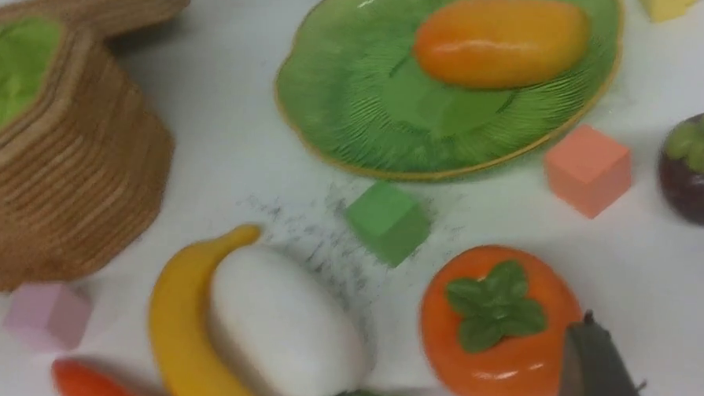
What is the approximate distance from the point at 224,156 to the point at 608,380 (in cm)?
49.2

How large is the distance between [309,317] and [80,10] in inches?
13.83

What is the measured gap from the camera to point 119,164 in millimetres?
500

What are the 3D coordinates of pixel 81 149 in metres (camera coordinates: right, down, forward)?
(-0.172, -0.031, 0.465)

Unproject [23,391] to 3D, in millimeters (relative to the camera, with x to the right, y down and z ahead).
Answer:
(-210, 125, 470)

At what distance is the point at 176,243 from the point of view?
51.6cm

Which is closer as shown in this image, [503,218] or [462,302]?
[462,302]

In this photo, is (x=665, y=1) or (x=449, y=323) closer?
(x=449, y=323)

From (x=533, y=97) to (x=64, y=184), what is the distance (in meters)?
0.317

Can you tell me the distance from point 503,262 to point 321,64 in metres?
0.267

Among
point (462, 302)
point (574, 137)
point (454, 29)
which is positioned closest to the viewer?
point (462, 302)

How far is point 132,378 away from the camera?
17.79 inches

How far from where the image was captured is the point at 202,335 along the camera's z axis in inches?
15.73

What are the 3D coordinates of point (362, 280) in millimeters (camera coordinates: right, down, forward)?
(6, 51, 444)

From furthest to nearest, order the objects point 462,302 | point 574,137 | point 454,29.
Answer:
1. point 454,29
2. point 574,137
3. point 462,302

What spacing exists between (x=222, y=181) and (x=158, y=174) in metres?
0.050

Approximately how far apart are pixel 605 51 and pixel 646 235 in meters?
0.134

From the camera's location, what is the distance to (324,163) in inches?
20.48

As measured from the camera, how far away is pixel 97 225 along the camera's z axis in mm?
498

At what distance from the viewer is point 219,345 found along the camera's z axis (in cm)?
40.2

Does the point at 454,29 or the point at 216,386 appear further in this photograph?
the point at 454,29

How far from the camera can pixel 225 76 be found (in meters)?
0.629

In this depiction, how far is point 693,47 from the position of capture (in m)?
0.481
